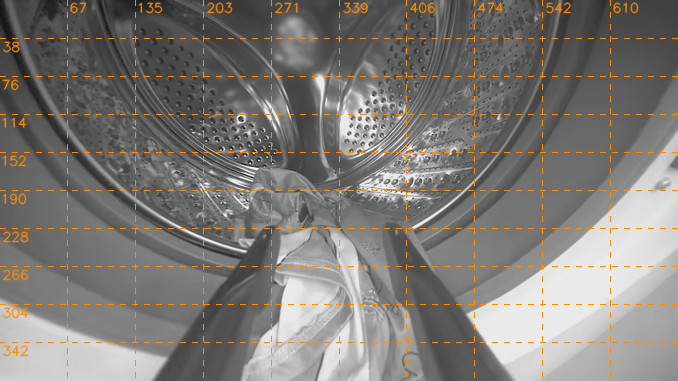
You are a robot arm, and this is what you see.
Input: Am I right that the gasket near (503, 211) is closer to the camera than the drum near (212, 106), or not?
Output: yep
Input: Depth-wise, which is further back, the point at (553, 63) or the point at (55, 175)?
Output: the point at (553, 63)
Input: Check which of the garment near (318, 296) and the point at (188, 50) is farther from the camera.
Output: the point at (188, 50)
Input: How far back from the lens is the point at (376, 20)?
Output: 38.0 centimetres
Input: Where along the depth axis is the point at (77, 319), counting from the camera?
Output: 10.4 centimetres
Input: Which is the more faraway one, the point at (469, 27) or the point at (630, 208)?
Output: the point at (469, 27)
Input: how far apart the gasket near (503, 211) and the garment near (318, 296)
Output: 14.6 centimetres
